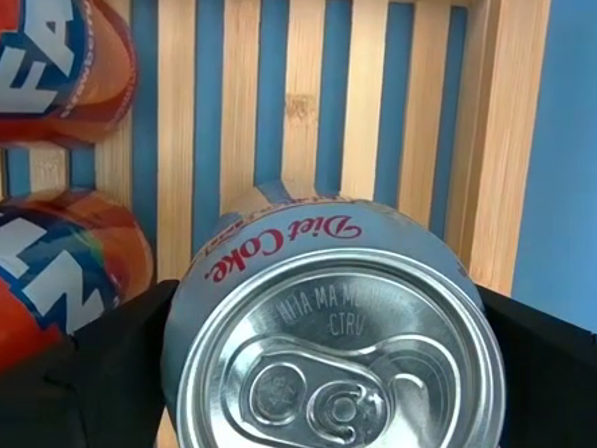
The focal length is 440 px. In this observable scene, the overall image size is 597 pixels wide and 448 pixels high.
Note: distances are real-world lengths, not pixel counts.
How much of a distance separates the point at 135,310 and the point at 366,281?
4.6 centimetres

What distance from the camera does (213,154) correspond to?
0.610 feet

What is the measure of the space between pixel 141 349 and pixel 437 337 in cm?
5.3

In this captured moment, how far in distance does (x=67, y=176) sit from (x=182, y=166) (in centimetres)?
4.9

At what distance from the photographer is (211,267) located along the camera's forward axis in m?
0.082

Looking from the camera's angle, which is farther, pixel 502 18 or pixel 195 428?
pixel 502 18

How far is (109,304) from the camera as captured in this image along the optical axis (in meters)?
0.124

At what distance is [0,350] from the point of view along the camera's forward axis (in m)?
0.081

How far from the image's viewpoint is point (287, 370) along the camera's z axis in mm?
76

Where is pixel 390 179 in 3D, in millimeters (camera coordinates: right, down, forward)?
(41, -20, 196)

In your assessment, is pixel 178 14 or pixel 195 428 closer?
pixel 195 428

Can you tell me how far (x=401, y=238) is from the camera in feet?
0.266

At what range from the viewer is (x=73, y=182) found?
0.600 ft

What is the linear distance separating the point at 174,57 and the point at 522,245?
180 millimetres

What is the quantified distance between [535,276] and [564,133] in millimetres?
68

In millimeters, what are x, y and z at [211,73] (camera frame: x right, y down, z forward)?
(-37, -63, 181)

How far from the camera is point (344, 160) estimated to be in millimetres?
191

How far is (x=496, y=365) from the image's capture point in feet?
0.259

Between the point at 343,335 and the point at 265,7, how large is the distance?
0.491ft

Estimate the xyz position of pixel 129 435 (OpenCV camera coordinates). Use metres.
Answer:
(-0.029, 0.036, 0.073)

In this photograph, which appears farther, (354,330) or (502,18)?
(502,18)
